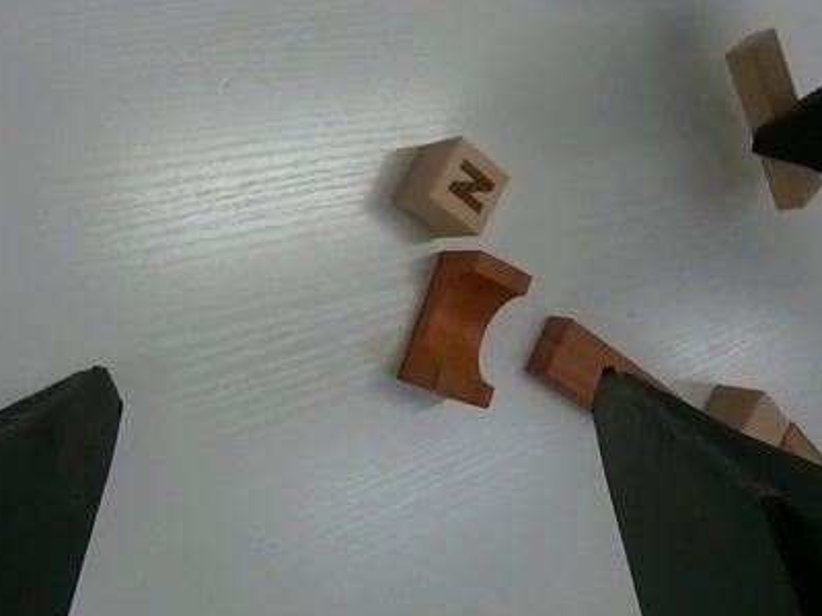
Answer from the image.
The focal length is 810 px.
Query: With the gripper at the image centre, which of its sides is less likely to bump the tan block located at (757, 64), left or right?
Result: Left
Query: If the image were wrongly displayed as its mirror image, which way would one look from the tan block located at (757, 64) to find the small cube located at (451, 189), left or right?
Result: Right
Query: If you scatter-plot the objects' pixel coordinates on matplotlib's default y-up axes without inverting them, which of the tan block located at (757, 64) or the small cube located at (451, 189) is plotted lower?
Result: The tan block
